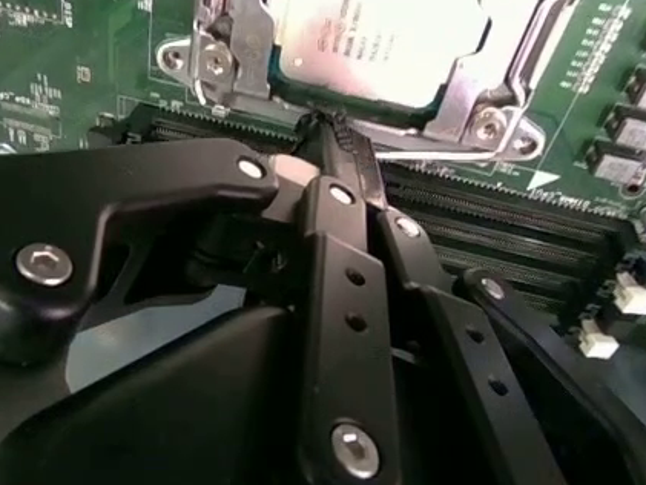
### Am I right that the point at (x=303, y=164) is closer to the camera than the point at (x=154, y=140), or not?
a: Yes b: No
a

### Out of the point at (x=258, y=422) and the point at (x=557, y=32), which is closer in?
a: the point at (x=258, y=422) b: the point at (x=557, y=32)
a

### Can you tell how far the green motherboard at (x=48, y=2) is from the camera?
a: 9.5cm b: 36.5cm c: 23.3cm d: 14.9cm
d

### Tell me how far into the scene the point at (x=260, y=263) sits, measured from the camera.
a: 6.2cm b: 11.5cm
b

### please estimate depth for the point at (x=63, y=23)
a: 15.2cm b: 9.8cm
a

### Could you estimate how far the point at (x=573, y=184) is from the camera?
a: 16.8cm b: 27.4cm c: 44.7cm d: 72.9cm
a

